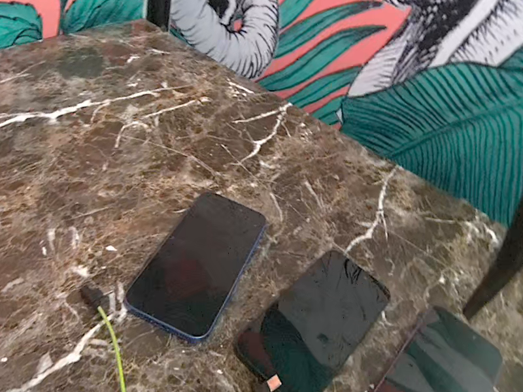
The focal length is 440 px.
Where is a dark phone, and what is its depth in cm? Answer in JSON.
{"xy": [305, 336], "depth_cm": 34.8}
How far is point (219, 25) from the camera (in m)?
0.75
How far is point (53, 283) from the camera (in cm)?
33.3
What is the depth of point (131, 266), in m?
0.36
